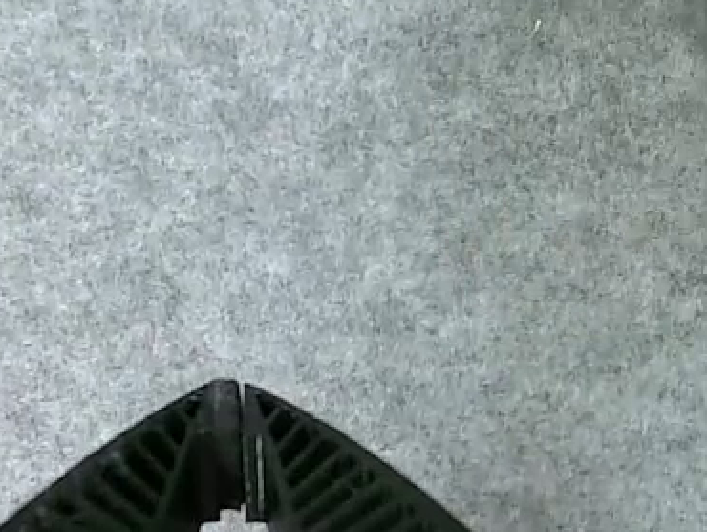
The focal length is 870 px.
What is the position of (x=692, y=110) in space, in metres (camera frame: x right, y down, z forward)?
(0.107, -0.049, 0.288)

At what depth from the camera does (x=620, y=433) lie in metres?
0.297

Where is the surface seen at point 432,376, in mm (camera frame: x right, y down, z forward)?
(26, 36, 287)

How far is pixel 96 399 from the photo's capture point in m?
0.272

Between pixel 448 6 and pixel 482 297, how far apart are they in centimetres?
9.2

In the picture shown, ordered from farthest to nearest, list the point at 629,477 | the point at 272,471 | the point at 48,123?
the point at 629,477 > the point at 48,123 > the point at 272,471

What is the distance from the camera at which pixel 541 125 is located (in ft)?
0.926

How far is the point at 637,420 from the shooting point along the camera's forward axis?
29.7 centimetres

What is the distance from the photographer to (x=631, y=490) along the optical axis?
0.299 metres

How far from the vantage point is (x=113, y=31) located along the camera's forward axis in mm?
262

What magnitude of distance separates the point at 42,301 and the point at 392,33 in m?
0.138

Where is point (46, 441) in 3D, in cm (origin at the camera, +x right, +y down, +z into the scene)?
(-9.8, 5.6, 27.1)

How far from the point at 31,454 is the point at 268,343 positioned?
0.275 ft

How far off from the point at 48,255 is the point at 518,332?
15.3cm

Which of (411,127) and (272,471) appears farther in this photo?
(411,127)

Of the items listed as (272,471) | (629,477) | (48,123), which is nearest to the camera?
(272,471)

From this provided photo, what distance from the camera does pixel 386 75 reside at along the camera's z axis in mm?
274

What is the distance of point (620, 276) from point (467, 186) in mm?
58

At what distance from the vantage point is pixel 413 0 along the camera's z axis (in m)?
0.273

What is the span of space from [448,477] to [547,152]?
110mm

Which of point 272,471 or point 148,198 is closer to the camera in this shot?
point 272,471

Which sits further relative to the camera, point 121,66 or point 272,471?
point 121,66

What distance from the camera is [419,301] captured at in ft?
0.930
